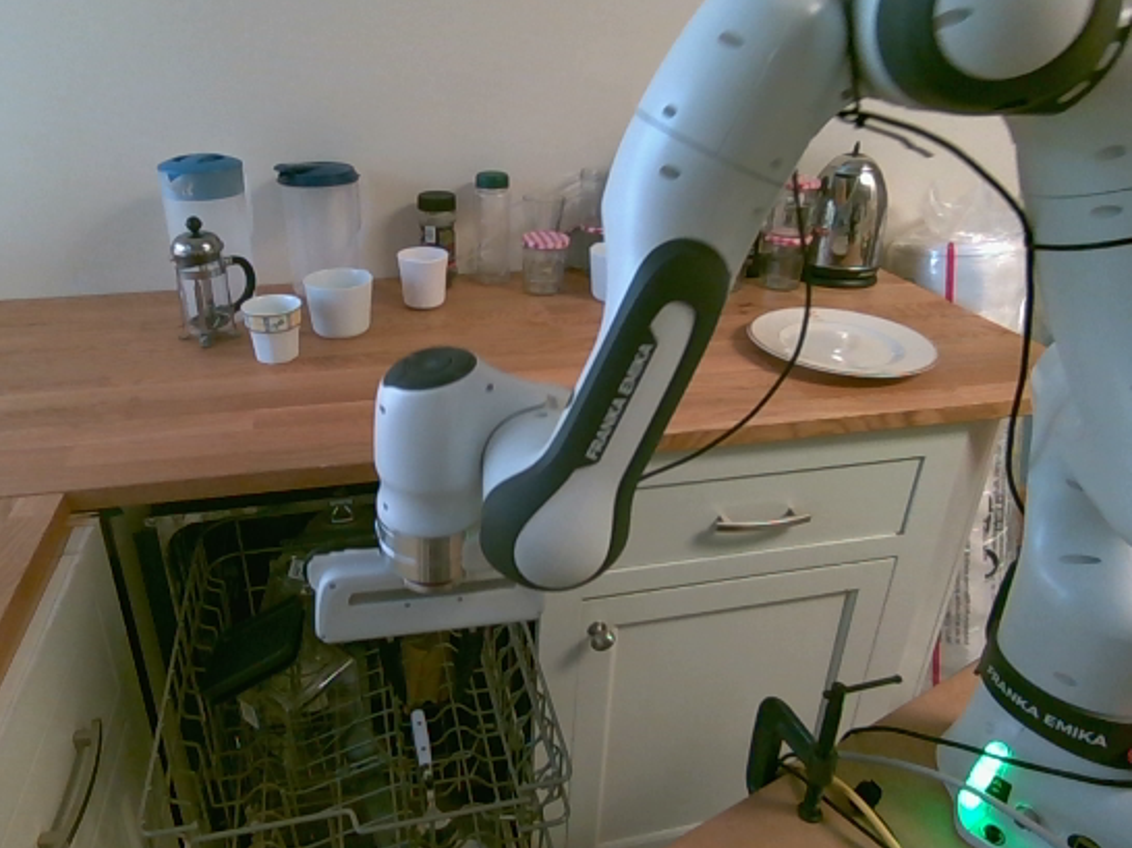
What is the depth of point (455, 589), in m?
0.716
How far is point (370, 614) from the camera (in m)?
0.710
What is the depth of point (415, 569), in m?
0.668
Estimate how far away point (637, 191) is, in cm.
55.1
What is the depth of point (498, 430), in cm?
64.9
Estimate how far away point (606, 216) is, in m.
0.577
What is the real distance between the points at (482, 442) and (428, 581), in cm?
12.6
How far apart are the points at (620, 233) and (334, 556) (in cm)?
35.5
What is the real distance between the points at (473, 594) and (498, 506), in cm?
16.4
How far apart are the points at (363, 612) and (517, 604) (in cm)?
13.4
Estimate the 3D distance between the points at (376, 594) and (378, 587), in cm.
0.9
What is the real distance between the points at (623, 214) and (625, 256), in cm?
3.0
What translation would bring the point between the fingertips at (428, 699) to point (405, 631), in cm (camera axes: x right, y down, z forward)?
-1.7, -8.5, -6.6
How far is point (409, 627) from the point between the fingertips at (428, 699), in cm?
11.3
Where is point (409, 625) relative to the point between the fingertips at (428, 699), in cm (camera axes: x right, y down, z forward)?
-1.3, -9.1, -6.8
